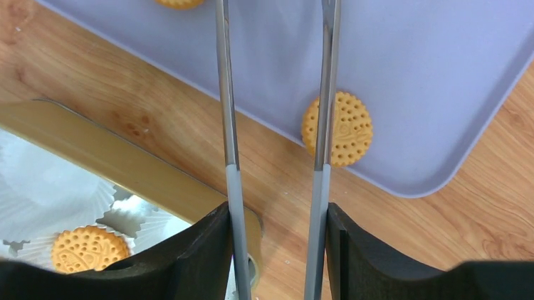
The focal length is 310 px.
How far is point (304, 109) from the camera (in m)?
0.206
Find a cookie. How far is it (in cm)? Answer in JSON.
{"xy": [87, 247], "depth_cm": 20.2}
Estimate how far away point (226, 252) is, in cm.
12.4
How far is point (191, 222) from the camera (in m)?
0.163
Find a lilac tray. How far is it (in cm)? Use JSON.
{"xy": [436, 55], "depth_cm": 20.4}
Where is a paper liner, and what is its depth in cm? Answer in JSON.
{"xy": [33, 254], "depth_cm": 20.0}
